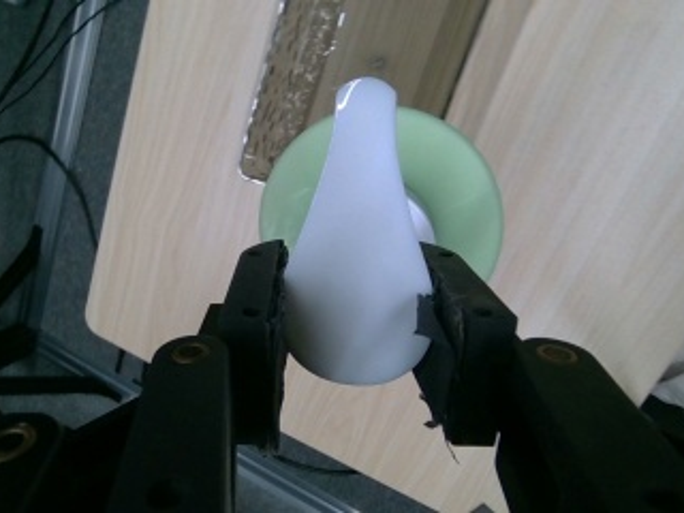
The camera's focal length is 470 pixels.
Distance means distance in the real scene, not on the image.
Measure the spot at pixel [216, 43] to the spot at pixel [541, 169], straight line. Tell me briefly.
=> About 33.7 cm apart.
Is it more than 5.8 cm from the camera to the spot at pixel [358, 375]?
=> yes
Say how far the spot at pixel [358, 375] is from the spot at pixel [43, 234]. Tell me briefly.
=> Straight line: 152.2 cm.
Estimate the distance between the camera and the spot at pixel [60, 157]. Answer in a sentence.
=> It's 124.7 cm away.
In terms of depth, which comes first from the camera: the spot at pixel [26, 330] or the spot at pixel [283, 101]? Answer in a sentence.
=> The spot at pixel [283, 101] is nearer.
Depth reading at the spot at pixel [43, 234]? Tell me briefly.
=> Maybe 132.1 cm.
